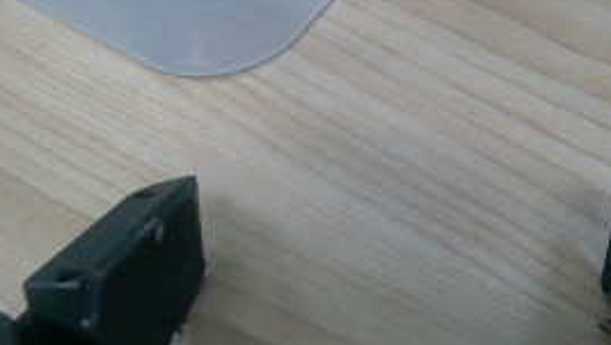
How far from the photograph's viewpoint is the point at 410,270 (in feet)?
0.321

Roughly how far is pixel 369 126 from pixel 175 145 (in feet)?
0.148

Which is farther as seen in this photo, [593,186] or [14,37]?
[14,37]

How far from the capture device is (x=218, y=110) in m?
0.121

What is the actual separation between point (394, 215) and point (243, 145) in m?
0.038

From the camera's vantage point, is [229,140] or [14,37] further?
[14,37]

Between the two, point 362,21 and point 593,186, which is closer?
point 593,186

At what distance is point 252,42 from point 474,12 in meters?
0.059

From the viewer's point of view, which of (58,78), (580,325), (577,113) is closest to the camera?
(580,325)

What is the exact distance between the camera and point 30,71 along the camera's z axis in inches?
5.28

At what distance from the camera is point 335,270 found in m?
0.100

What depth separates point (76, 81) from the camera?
0.130 metres

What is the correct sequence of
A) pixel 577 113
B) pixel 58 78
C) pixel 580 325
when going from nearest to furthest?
pixel 580 325 → pixel 577 113 → pixel 58 78

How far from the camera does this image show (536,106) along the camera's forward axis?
0.370 ft

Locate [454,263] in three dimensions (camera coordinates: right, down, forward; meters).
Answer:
(0.030, 0.018, 0.097)

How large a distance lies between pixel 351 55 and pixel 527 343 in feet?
0.255

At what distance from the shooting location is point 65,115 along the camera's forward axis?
4.95 inches

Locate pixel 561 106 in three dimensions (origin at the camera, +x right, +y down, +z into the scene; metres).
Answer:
(0.060, -0.016, 0.112)

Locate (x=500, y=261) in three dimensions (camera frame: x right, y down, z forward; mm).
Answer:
(39, 18, 97)

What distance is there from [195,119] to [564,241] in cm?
8.6

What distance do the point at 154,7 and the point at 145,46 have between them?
0.017 meters

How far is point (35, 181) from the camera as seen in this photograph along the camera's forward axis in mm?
118

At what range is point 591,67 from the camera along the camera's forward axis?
0.116m
